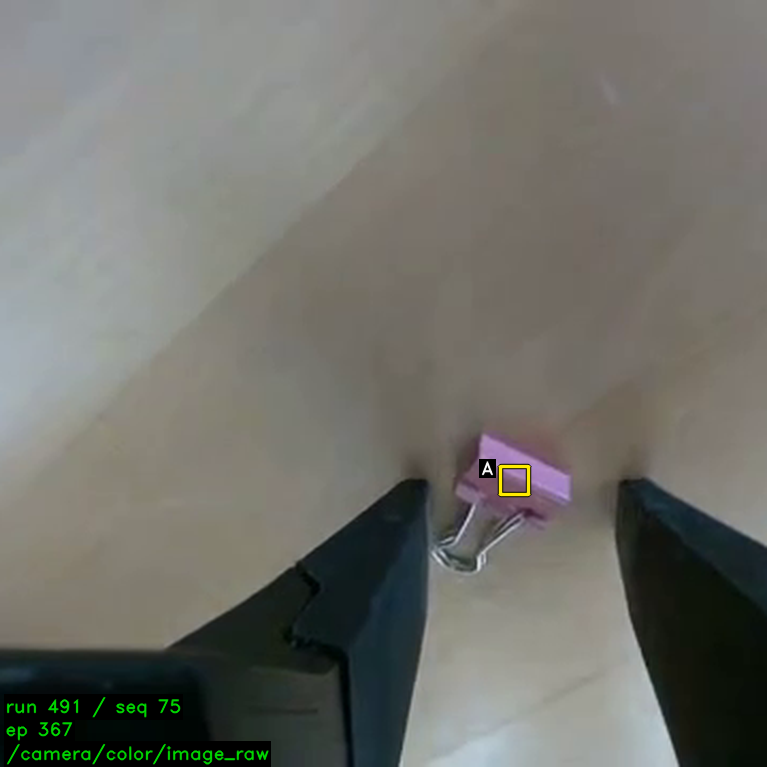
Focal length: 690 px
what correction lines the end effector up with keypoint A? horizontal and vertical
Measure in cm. right 0.1 and up 0.7
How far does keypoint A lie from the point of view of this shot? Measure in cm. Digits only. 10.4
